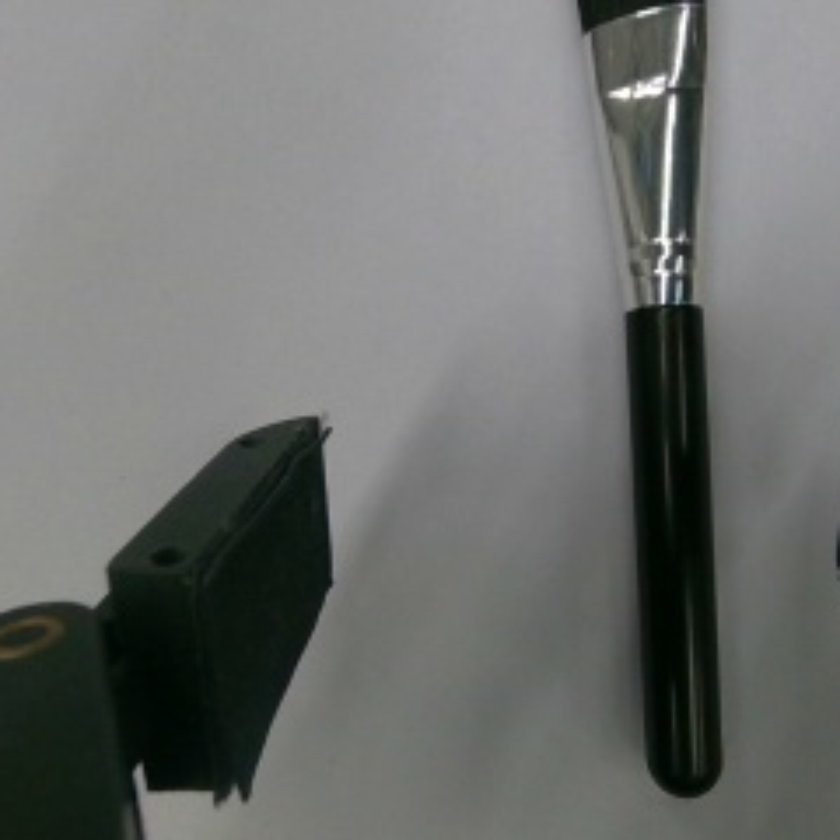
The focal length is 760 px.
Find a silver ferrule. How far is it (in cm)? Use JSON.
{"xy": [645, 47], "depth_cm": 11.6}
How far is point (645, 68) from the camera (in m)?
0.12
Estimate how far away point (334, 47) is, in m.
0.13
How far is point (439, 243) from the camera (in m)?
0.13
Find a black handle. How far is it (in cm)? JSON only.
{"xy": [663, 327], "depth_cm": 11.4}
